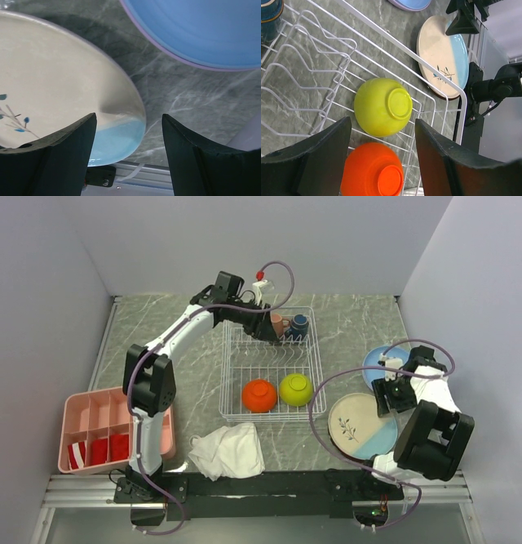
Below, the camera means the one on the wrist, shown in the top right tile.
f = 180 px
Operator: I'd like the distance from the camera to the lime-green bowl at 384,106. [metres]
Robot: 0.289
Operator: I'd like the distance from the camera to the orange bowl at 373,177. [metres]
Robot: 0.261
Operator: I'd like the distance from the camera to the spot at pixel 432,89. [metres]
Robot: 0.425
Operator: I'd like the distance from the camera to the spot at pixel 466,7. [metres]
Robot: 0.351
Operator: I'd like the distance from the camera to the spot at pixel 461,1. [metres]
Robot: 0.350
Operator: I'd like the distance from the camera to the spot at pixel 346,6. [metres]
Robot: 0.232
